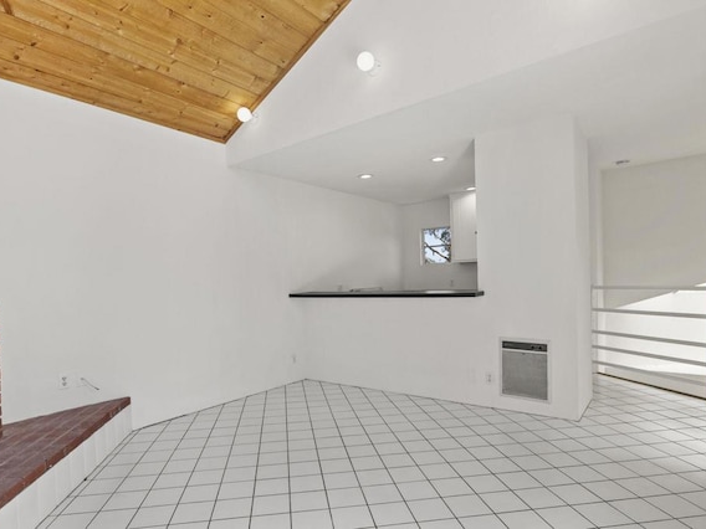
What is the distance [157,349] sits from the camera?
3513 mm

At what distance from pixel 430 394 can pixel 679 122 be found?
311 cm

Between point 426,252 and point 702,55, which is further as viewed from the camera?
point 426,252

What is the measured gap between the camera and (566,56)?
7.77 ft

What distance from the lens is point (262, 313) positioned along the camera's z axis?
4.46m

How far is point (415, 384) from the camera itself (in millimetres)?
4112

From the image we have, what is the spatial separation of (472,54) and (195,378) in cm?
340

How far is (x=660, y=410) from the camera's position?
11.6ft

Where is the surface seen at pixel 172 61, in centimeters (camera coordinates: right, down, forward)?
(-134, -151, 310)

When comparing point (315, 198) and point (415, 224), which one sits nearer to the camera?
point (315, 198)

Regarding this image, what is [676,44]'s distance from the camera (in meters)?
2.28

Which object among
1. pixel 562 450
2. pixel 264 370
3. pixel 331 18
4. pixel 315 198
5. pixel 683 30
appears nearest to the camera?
pixel 683 30

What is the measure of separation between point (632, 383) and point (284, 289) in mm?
3826

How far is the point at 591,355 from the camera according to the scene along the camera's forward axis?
154 inches

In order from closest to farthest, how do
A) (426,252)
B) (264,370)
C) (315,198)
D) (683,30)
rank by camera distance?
(683,30) < (264,370) < (315,198) < (426,252)

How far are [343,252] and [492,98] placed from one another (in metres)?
3.09

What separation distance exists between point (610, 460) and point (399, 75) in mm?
2829

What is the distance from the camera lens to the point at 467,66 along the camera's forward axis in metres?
2.68

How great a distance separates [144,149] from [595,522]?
3.87 meters

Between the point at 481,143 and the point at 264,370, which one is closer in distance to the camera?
the point at 481,143

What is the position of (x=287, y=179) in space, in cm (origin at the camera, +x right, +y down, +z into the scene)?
(-76, -99, 488)

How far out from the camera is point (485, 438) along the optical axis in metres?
2.94

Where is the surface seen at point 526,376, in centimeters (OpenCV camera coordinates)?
(141, 92, 348)
